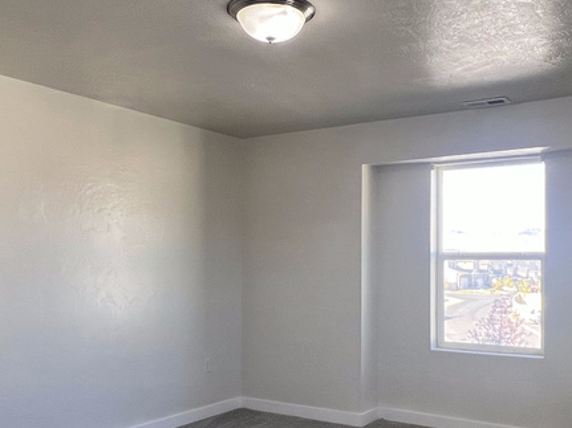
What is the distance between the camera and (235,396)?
5854 mm

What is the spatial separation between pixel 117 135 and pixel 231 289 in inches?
70.5

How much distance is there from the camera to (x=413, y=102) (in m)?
4.63

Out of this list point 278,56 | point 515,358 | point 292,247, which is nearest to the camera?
point 278,56

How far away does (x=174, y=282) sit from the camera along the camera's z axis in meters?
5.32

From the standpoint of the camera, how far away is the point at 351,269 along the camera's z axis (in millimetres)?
5367

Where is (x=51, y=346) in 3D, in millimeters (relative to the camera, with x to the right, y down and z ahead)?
(-1605, 932, 4382)

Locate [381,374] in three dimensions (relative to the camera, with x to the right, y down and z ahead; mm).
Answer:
(864, 1444, 5422)

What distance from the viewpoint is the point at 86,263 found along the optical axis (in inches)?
184

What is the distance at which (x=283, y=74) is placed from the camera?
401cm

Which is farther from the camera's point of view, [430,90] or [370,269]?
[370,269]

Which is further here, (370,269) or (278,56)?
(370,269)

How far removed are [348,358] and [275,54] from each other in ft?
9.15

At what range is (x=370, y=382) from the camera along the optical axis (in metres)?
5.35

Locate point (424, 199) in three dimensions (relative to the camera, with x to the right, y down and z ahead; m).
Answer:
(1.20, -0.11, 5.32)

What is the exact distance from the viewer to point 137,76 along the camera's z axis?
13.5 ft

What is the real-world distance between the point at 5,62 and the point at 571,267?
13.4 feet

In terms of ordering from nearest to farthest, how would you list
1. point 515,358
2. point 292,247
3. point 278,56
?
point 278,56
point 515,358
point 292,247

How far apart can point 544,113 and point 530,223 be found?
2.87 feet

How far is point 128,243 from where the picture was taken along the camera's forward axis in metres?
4.96

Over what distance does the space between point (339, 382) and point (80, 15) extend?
3.57 metres

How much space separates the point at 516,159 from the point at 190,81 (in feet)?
8.53

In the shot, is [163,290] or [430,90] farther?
[163,290]
